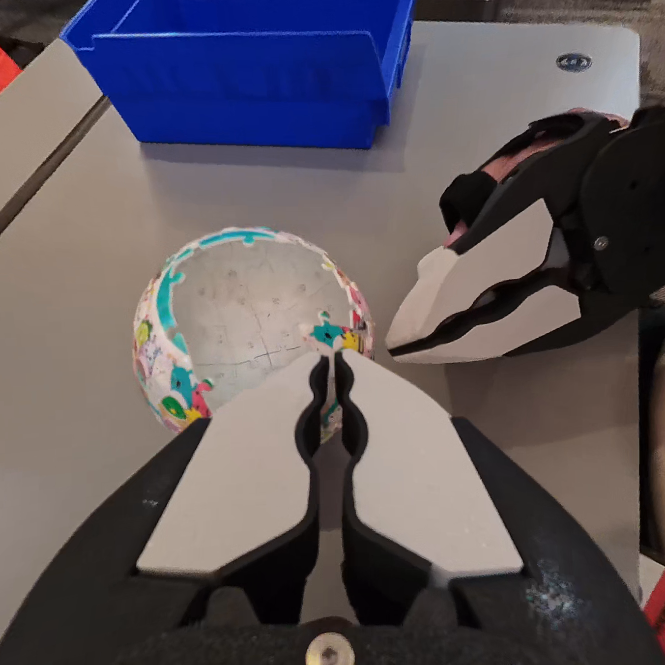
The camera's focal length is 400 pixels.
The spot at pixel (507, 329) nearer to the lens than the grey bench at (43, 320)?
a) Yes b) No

a) Yes

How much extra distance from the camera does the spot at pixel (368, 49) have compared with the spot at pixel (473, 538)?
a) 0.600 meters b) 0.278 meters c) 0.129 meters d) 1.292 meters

b) 0.278 meters

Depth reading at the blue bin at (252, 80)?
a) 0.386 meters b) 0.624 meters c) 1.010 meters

a) 0.386 meters

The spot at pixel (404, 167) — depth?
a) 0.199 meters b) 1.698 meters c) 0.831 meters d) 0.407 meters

d) 0.407 meters

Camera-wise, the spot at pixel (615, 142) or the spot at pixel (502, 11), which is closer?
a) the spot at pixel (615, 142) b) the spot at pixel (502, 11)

a) the spot at pixel (615, 142)

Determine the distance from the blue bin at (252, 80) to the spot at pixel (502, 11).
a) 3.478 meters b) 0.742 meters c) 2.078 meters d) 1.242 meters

c) 2.078 meters

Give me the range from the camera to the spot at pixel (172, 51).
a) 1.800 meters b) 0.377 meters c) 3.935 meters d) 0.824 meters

b) 0.377 meters

